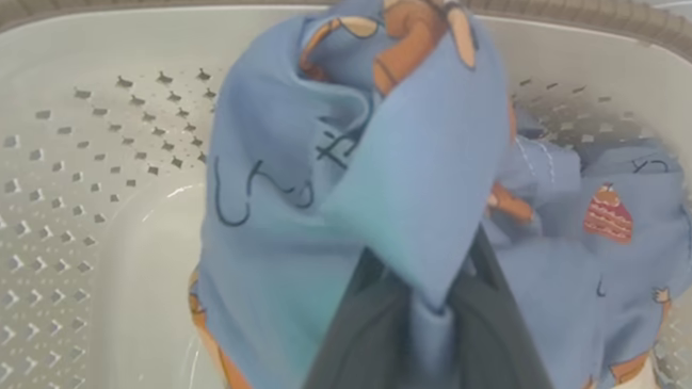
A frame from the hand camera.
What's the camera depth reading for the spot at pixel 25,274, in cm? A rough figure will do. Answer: roughly 22 cm
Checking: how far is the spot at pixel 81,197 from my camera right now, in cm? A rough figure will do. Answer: roughly 22 cm
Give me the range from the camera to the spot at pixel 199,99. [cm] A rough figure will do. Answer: roughly 19 cm
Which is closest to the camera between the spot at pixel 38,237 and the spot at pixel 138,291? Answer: the spot at pixel 38,237
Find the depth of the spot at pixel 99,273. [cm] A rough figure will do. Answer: roughly 26 cm
